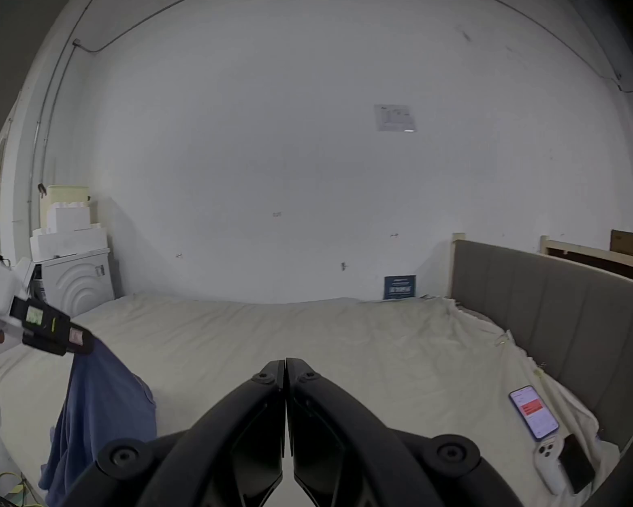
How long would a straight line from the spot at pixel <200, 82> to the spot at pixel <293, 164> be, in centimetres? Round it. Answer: around 89 cm
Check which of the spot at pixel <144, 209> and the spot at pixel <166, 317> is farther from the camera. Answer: the spot at pixel <144, 209>
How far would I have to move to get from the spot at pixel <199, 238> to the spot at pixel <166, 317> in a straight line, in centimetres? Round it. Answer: around 51 cm
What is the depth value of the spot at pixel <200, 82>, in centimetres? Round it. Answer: around 109 cm
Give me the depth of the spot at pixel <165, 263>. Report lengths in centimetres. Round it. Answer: around 125 cm
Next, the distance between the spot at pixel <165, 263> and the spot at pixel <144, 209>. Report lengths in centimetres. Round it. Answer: around 41 cm
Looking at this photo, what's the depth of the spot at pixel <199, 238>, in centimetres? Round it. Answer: around 122 cm
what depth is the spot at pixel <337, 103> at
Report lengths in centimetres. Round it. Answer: around 108 cm
